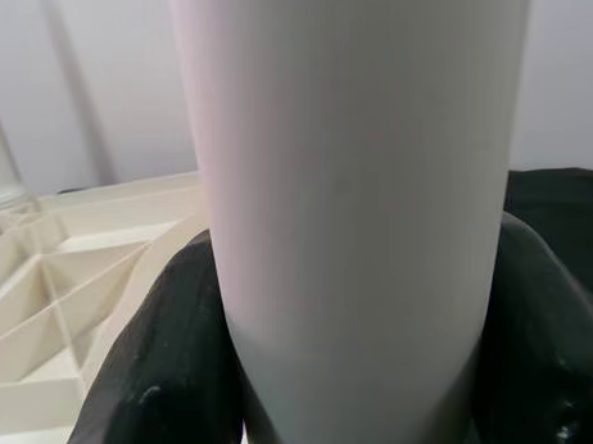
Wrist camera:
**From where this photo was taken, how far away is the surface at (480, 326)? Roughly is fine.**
About 0.06 metres from the camera.

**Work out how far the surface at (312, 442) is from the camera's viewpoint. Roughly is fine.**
The depth is 0.07 metres.

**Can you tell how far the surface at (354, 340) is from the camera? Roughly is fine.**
Looks like 0.06 metres.

